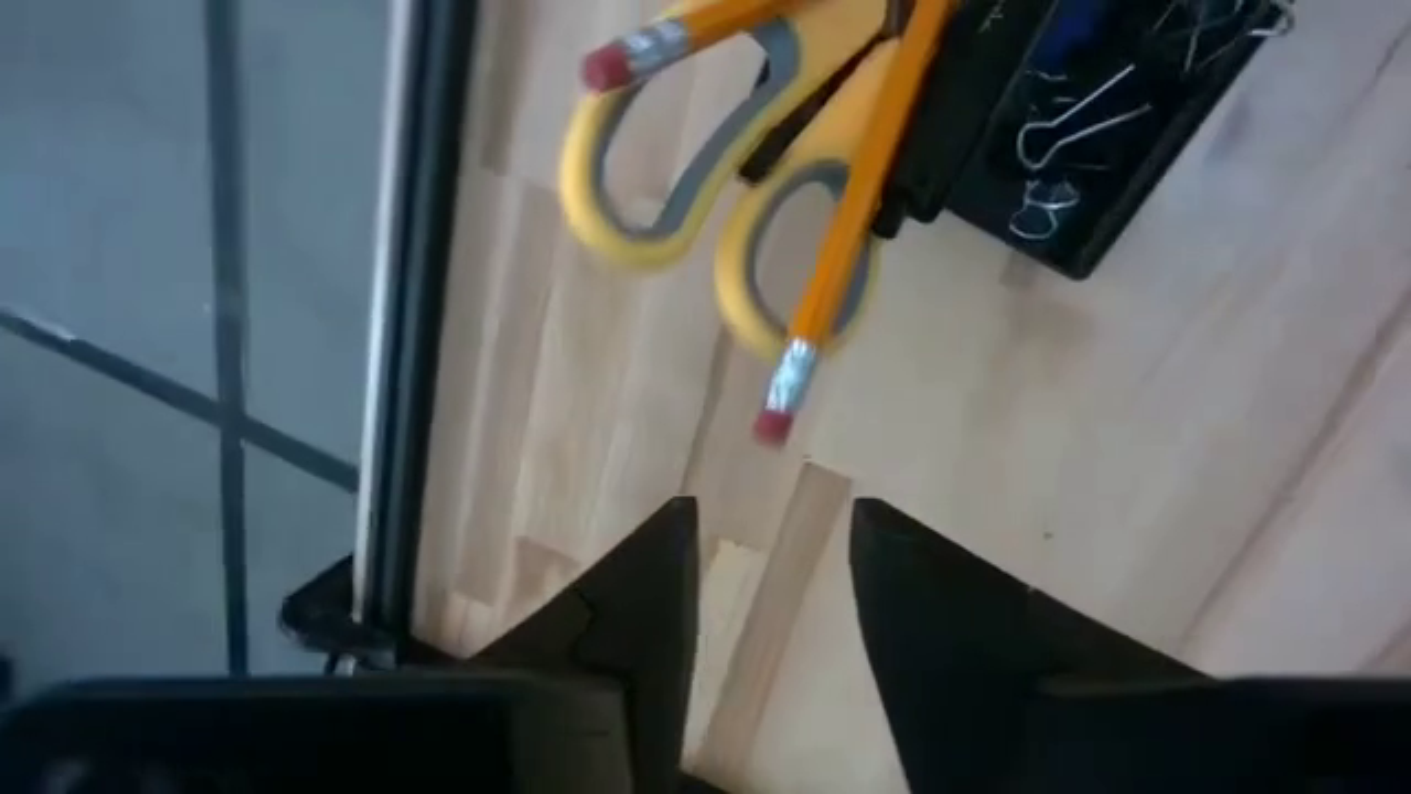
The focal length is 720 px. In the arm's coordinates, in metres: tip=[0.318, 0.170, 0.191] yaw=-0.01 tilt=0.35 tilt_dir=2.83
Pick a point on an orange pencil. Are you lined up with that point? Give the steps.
Orange pencil: at (810, 329)
Going straight down, the gripper lands at: (896, 342)
Error right in the image ≈ -0.005 m
Error up in the image ≈ 0.024 m
Image right, in the arm's axes = (cos(yaw), sin(yaw)) = (cos(-0.01), sin(-0.01)) = (1.000, -0.010)
Image up, in the arm's axes = (-sin(yaw), cos(yaw)) = (0.010, 1.000)
Move = error right × image right + error up × image up = -0.005 × (1.000, -0.010) + 0.024 × (0.010, 1.000) = (-0.005, 0.024) m
New position = tip + move = (0.318, 0.170) + (-0.005, 0.024) = (0.313, 0.194) m
Distance to move = √((-0.005)² + 0.024²) = 0.025 m
Lined up (within 0.02 m)? 0.025 ≥ 0.02, so no
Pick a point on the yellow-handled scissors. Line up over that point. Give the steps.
Yellow-handled scissors: at (796, 43)
Going straight down, the gripper lands at: (896, 342)
Error right in the image ≈ -0.015 m
Error up in the image ≈ 0.084 m
Image right, in the arm's axes = (cos(yaw), sin(yaw)) = (cos(-0.01), sin(-0.01)) = (1.000, -0.010)
Image up, in the arm's axes = (-sin(yaw), cos(yaw)) = (0.010, 1.000)
Move = error right × image right + error up × image up = -0.015 × (1.000, -0.010) + 0.084 × (0.010, 1.000) = (-0.014, 0.084) m
New position = tip + move = (0.318, 0.170) + (-0.014, 0.084) = (0.304, 0.254) m
Distance to move = √((-0.014)² + 0.084²) = 0.085 m
Lined up before the move (within 0.02 m)? 0.085 ≥ 0.02, so no
